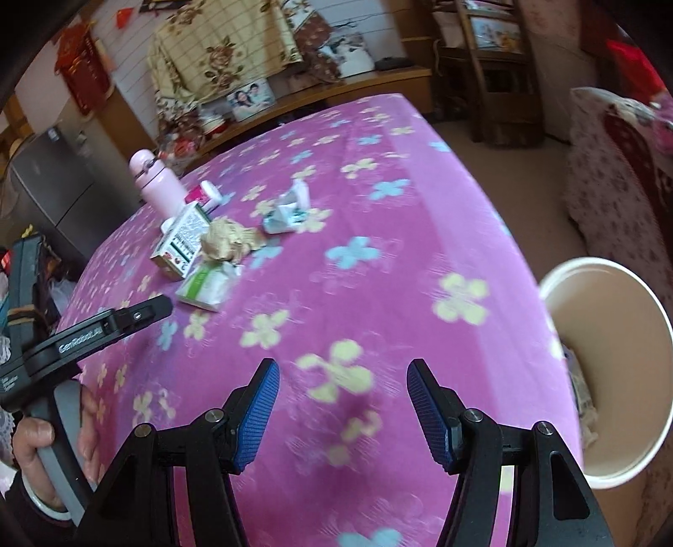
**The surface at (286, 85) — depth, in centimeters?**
111.8

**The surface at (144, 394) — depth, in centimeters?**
20.3

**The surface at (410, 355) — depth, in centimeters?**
14.8

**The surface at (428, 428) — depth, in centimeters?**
8.3

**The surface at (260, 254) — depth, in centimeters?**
25.3

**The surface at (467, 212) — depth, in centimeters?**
19.5

